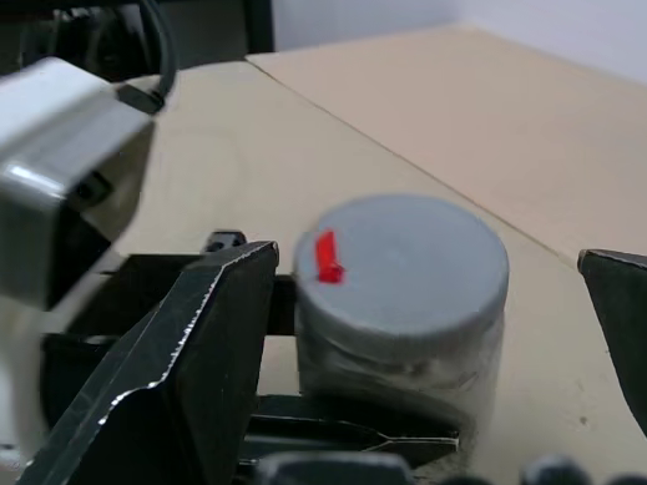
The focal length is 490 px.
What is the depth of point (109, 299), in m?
0.129
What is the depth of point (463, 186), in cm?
35.4
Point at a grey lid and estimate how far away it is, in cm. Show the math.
Pixel: (421, 287)
Edge pixels: (296, 278), (508, 278)
Size in pixels = 508 - 296 = 212 px
Physical size ≈ 5.0 cm
Depth = focal length * physical size / size in pixels = 490 * 5.0 / 212 = 11.6 cm
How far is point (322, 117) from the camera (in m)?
0.455
